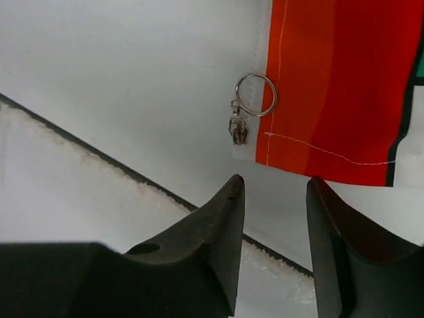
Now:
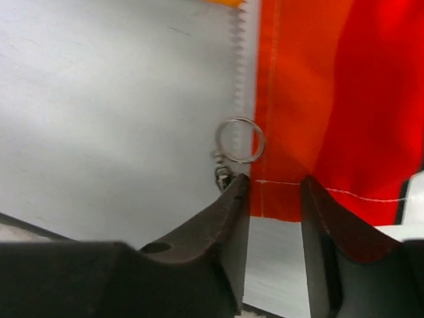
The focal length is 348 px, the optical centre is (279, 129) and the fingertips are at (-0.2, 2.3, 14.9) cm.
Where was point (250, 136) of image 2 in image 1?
[262, 92]
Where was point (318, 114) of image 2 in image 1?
[319, 73]
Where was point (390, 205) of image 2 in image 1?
[379, 168]
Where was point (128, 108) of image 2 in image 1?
[165, 57]
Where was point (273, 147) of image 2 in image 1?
[281, 104]
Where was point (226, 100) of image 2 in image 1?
[247, 56]
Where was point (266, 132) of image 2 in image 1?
[276, 89]
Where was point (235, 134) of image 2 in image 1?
[250, 88]
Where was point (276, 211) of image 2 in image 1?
[280, 162]
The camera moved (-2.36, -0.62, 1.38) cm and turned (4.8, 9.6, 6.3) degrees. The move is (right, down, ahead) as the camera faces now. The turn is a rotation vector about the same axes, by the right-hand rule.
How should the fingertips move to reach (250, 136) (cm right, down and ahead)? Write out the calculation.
In image 1: (262, 92)
Lens distortion: small
Corrected for the turn = (262, 92) rotated by (-4.8, -9.6, -6.3) degrees = (200, 126)
Shift in x = 200 - 250 = -50 px
Pixels from centre = 200 - 279 = -79 px
Depth = (focal length * move right - pixels from centre * move ahead) / shift = (348 * (-2.36) - (-79) * 1.38) / (-50) = (-821.28 - (-109.02)) / (-50) = -712.26 / (-50) = 14.2 cm
Right of the camera = (x - centre x) * depth / focal length = (250 - 279) * 14.2 / 348 = -1.2 cm
Down from the camera = (y - centre y) * depth / focal length = (136 - 129) * 14.2 / 348 = 0.3 cm
Offset = (right, down, depth) - fingertips = (-1.2, 0.3, 14.2) - (-0.2, 2.3, 14.9) = (-1.0, -2.0, -0.7) cm
Between the fingers? no
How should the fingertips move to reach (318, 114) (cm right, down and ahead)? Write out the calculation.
In image 1: (319, 73)
Lens distortion: small
Corrected for the turn = (319, 73) rotated by (-4.8, -9.6, -6.3) degrees = (256, 102)
Shift in x = 256 - 318 = -62 px
Pixels from centre = 256 - 279 = -23 px
Depth = (focal length * move right - pixels from centre * move ahead) / shift = (348 * (-2.36) - (-23) * 1.38) / (-62) = (-821.28 - (-31.74)) / (-62) = -789.54 / (-62) = 12.7 cm
Right of the camera = (x - centre x) * depth / focal length = (318 - 279) * 12.7 / 348 = 1.4 cm
Down from the camera = (y - centre y) * depth / focal length = (114 - 129) * 12.7 / 348 = -0.5 cm
Offset = (right, down, depth) - fingertips = (1.4, -0.5, 12.7) - (-0.2, 2.3, 14.9) = (1.6, -2.8, -2.2) cm
Between the fingers? no
